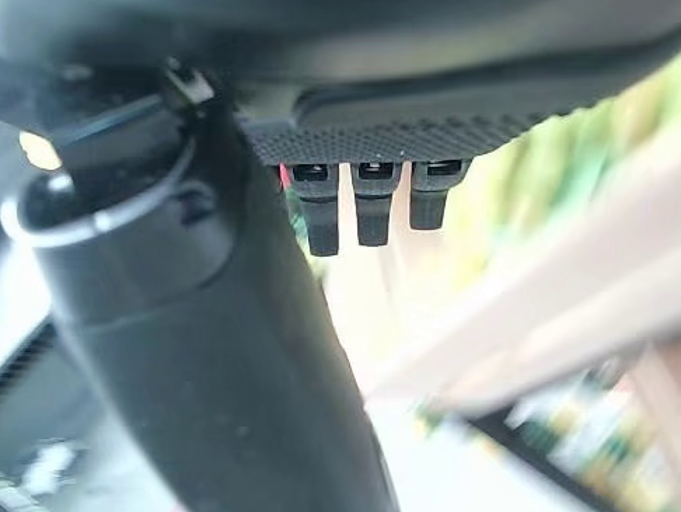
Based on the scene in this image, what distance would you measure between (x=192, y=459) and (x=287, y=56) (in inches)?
2.56

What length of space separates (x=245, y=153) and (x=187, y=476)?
0.186 feet

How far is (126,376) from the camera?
6.3cm

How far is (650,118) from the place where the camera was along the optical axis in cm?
21.5

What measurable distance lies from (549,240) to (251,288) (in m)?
0.12

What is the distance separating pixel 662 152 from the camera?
0.399ft

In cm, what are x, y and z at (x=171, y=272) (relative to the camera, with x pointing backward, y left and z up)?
(-5.8, 2.4, -0.2)

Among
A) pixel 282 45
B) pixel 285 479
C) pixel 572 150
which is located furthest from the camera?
pixel 572 150

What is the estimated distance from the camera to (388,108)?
0.06m

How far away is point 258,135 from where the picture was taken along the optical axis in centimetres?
7.8

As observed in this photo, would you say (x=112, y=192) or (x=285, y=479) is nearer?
(x=112, y=192)

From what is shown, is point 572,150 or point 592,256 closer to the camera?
point 592,256

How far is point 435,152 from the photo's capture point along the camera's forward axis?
3.29 inches

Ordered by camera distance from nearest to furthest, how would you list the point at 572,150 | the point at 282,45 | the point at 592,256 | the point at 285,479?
the point at 282,45 → the point at 285,479 → the point at 592,256 → the point at 572,150

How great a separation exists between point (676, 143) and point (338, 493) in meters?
0.12

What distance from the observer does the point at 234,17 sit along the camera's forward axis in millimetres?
48

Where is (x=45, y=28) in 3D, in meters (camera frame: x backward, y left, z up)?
(-0.048, 0.034, 0.026)

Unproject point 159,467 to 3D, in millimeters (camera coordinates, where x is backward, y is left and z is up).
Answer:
(-70, 31, -37)

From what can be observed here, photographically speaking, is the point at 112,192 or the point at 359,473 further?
the point at 359,473

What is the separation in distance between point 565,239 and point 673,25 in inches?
3.95

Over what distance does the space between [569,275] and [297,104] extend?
141 mm

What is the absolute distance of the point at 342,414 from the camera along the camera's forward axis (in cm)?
8.2

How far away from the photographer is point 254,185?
6.3cm
